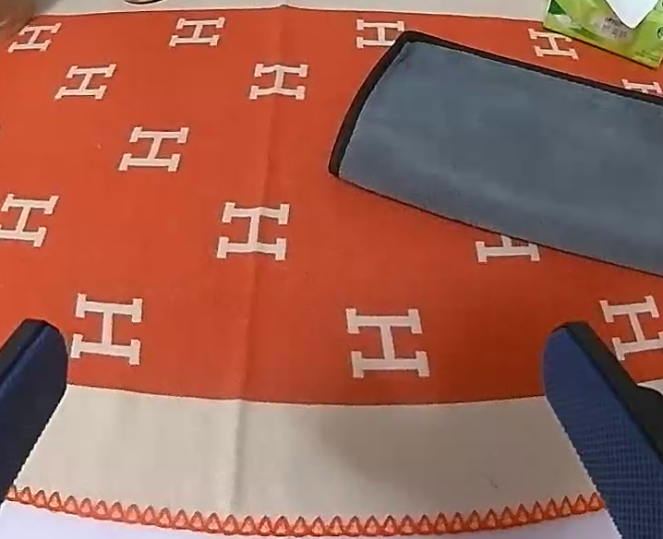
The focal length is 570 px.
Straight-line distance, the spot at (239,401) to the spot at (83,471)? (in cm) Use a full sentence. The real-world distance between the spot at (239,401) and the spot at (83,471) is approximately 10.2 centimeters.
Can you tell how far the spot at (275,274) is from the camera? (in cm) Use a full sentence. The picture puts the spot at (275,274) at a depth of 36.6 centimeters.
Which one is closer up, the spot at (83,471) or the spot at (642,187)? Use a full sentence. Of the spot at (83,471) and the spot at (642,187), the camera is closer to the spot at (83,471).
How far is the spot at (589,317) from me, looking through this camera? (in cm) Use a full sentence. The scene depth at the spot at (589,317) is 35.5 centimeters.
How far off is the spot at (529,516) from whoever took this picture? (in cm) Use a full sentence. The distance from the camera to the spot at (529,516) is 29.2 centimeters.
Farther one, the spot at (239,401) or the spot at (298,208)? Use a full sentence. Between the spot at (239,401) and the spot at (298,208), the more distant from the lens is the spot at (298,208).
